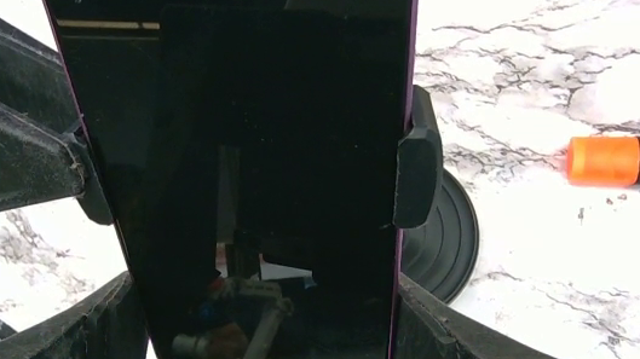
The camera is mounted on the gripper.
Input: With the picture turned half a revolution, where would the orange highlighter located at (x=600, y=161) lie relative to the gripper, left or right?
Output: left
Input: Does the phone located at (x=237, y=61) fail to be farther from the camera than the orange highlighter located at (x=600, y=161)?
Output: yes
Input: From the camera's perspective, if the gripper moves sideways to knock the orange highlighter located at (x=600, y=161) aside, is the gripper side farthest from the orange highlighter located at (x=600, y=161) its left or right?
Output: left
